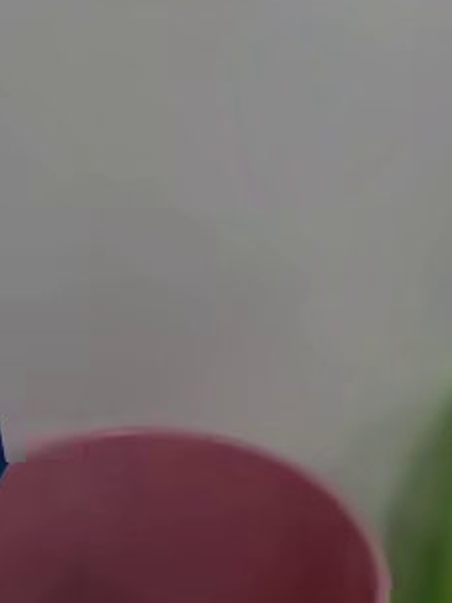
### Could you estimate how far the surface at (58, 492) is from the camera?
34.5 cm

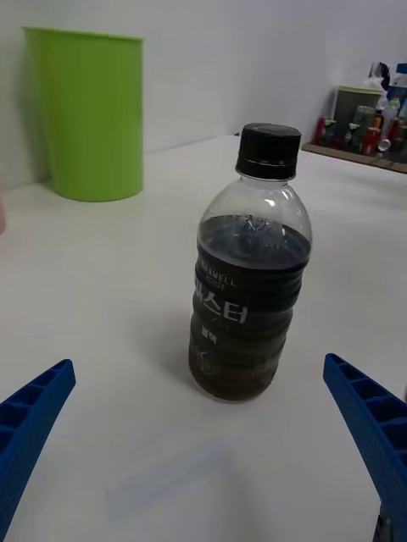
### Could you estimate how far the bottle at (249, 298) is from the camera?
18.7 cm

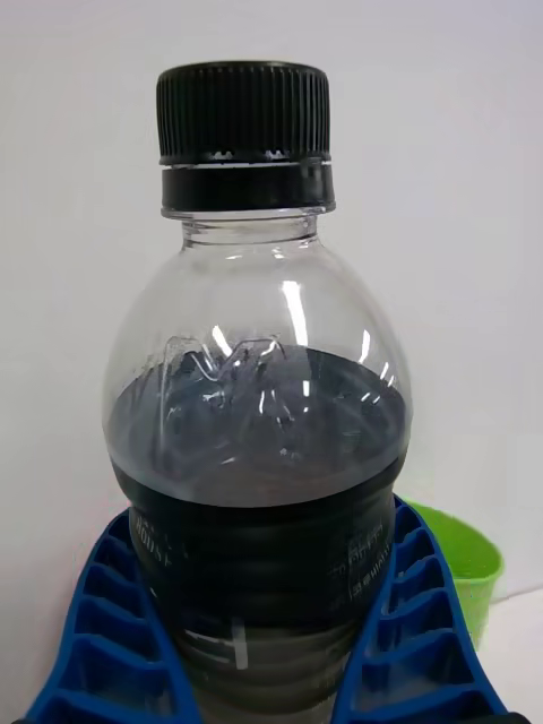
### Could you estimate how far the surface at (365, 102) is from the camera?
42.3 cm

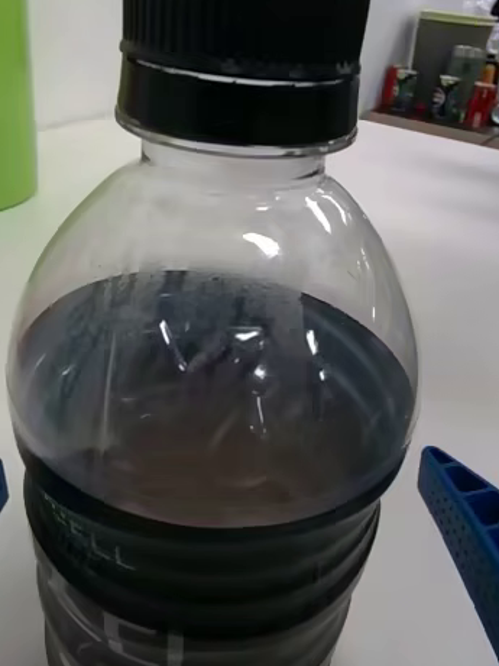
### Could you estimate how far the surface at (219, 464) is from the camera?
8.0 cm

